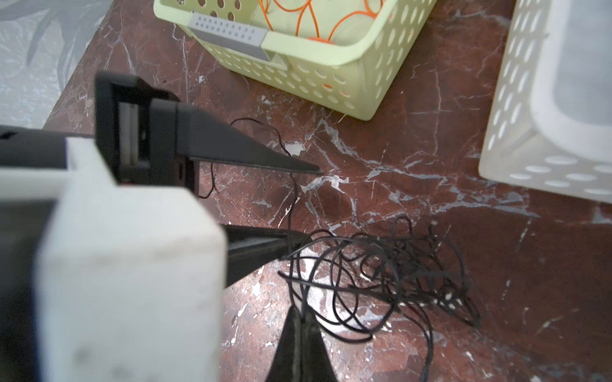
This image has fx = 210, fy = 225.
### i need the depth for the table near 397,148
roughly 16.8 cm

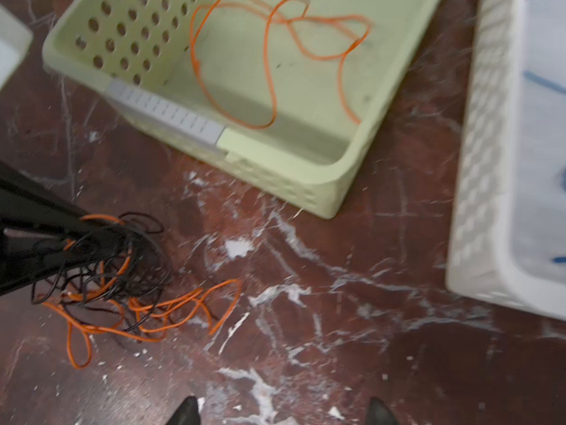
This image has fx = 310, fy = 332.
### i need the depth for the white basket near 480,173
roughly 16.4 cm

